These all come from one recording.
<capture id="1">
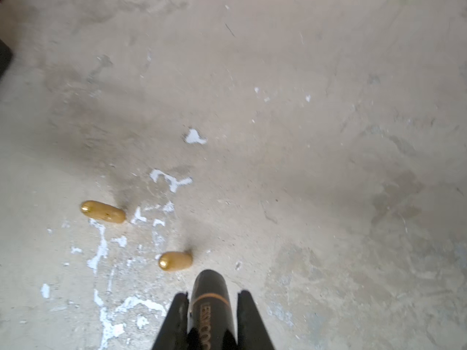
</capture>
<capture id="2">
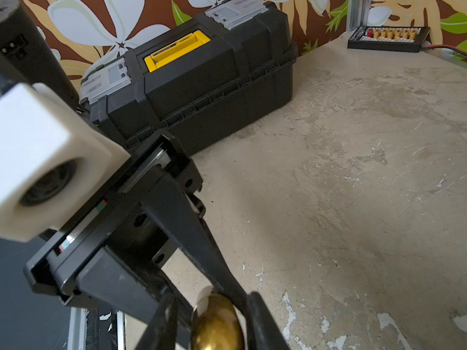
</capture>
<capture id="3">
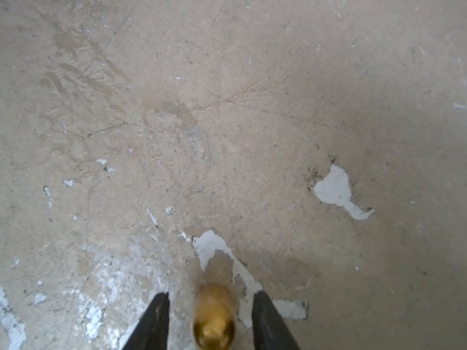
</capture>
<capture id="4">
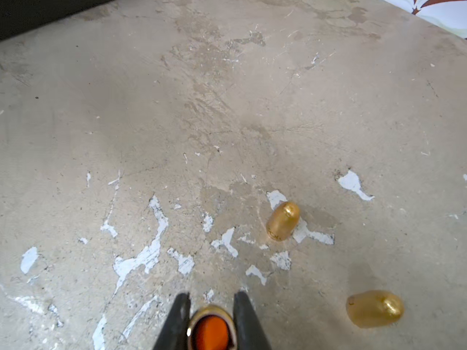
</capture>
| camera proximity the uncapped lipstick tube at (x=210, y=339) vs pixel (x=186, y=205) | The uncapped lipstick tube at (x=210, y=339) |
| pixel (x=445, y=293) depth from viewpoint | 8 inches |
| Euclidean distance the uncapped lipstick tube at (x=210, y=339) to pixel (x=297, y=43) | 14 inches |
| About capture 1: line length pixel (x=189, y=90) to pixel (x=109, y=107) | 5 inches |
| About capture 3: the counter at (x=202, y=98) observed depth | 6 inches |
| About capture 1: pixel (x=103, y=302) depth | 12 inches |
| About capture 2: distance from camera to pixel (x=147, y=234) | 6 inches |
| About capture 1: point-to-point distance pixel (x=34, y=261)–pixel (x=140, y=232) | 6 inches |
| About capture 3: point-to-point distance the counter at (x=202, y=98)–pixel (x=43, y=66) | 4 inches |
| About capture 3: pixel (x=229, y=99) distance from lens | 6 inches |
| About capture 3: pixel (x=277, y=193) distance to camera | 5 inches |
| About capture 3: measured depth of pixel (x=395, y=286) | 5 inches |
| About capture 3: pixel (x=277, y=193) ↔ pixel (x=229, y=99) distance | 2 inches |
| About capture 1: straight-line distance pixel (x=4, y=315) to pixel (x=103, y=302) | 6 inches |
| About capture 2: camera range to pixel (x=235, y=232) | 16 inches |
